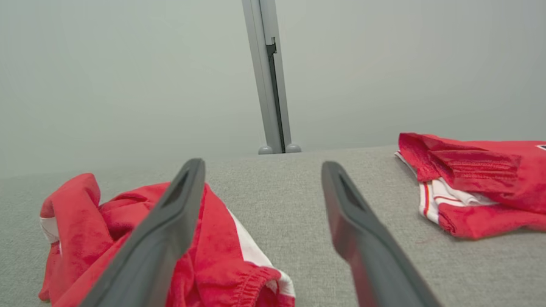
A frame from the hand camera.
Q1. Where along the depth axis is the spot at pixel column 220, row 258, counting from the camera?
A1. 22.8 cm

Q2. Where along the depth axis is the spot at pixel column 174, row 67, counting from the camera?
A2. 69.0 cm

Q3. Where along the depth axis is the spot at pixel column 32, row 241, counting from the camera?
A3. 31.9 cm

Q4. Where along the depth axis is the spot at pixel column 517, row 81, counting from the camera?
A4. 60.3 cm

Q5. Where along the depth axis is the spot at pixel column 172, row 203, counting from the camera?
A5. 8.4 cm

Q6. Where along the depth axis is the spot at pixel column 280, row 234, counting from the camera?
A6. 27.8 cm

